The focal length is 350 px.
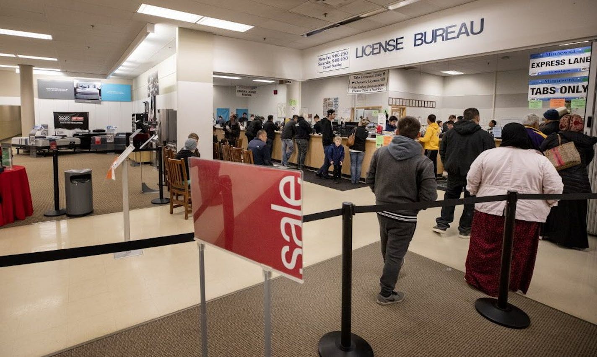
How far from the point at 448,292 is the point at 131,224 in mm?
3947

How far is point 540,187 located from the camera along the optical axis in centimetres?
276

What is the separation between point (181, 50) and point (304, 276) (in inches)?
248

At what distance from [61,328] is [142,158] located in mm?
8668

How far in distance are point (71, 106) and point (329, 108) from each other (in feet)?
37.3

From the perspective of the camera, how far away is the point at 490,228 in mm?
2904

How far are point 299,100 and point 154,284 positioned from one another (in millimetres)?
7913

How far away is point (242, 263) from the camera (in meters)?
3.47

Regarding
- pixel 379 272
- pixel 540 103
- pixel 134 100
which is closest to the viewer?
pixel 379 272

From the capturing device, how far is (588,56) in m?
4.93

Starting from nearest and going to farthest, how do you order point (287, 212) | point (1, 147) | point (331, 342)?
point (287, 212) < point (331, 342) < point (1, 147)

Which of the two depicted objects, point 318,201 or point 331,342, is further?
point 318,201

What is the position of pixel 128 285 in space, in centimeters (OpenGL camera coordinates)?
(-145, -92, -298)

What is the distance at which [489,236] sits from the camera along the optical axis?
2920 millimetres

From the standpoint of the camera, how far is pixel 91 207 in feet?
16.9

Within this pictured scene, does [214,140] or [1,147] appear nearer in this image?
[1,147]

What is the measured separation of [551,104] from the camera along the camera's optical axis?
17.5 ft

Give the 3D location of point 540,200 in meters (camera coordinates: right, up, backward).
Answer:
(1.92, -0.17, -2.76)

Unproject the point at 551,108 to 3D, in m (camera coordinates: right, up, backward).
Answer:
(3.72, 1.03, -5.11)

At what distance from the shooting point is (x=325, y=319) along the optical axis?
2506 millimetres

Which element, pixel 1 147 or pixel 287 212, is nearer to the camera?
pixel 287 212

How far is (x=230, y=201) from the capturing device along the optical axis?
1.56 m

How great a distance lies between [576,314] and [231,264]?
9.47ft
